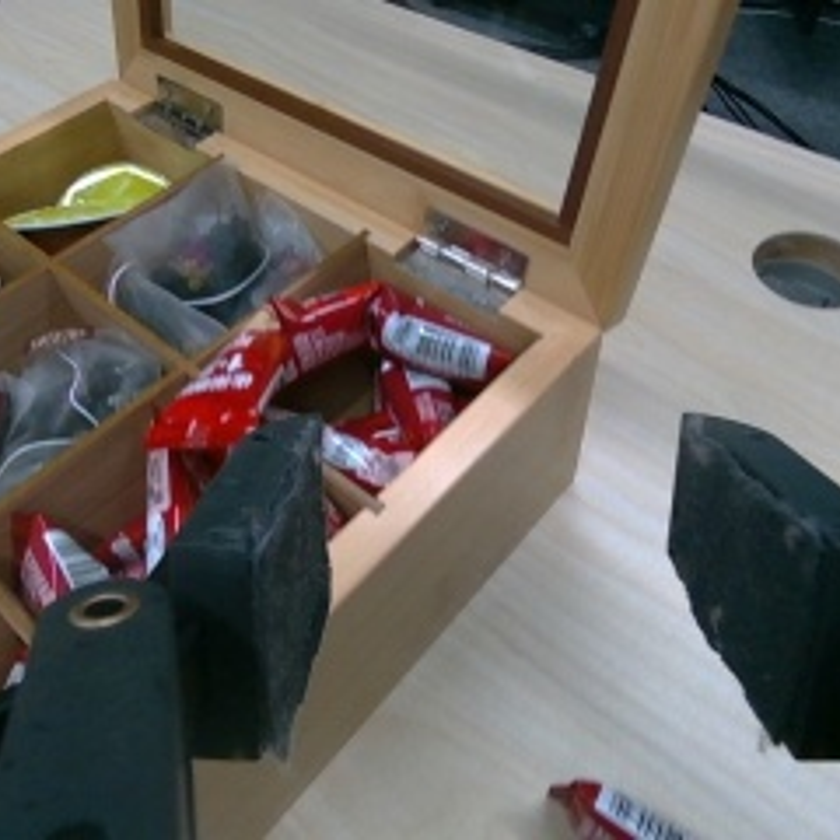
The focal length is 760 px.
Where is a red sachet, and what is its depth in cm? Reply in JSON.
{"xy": [421, 334], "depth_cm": 21.7}
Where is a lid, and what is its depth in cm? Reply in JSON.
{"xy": [498, 120], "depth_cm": 40.7}
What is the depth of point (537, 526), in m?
0.254
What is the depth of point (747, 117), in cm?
151.2
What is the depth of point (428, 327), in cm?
21.7
